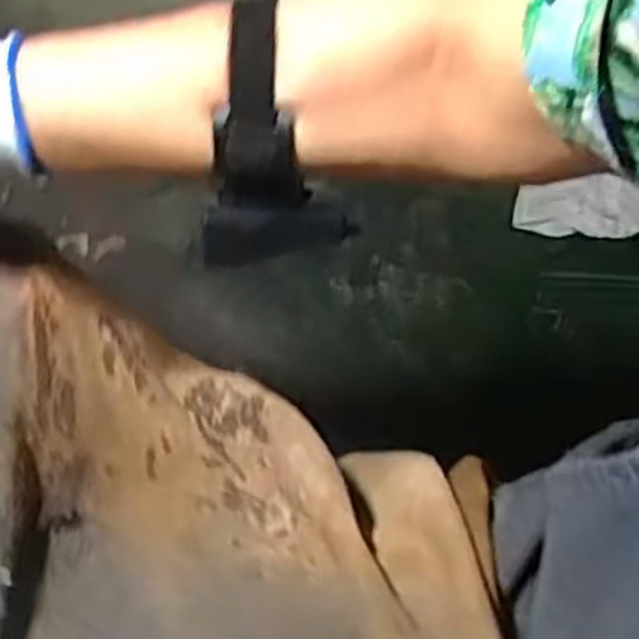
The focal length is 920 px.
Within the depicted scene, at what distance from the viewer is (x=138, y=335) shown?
63.4 cm

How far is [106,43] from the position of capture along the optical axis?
424mm

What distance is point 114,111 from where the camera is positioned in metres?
0.416

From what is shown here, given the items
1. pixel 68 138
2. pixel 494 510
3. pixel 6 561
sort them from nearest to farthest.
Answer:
pixel 68 138 < pixel 6 561 < pixel 494 510

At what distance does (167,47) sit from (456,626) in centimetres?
29.5

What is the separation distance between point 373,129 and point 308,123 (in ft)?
0.094

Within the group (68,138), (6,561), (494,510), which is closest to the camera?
(68,138)

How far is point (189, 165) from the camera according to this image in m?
0.428

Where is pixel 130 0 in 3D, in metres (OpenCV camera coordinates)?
(-0.197, -0.330, 0.971)

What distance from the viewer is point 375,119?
1.303 feet

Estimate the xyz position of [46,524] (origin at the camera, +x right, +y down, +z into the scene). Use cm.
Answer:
(-16.0, 12.0, 53.0)

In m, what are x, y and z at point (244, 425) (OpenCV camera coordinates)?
(-0.053, 0.075, 0.646)

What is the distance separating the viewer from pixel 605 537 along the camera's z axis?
0.327 metres

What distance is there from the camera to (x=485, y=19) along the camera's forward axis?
1.229 ft

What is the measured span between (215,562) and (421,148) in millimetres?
278

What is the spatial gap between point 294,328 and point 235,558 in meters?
0.633

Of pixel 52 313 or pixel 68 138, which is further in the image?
pixel 52 313

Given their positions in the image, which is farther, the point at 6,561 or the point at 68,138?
the point at 6,561

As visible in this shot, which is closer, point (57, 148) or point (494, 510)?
point (57, 148)

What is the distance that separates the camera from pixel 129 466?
0.580 meters

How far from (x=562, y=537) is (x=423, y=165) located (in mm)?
168

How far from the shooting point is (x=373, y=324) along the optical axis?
117.0 cm

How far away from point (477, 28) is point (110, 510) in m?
0.353
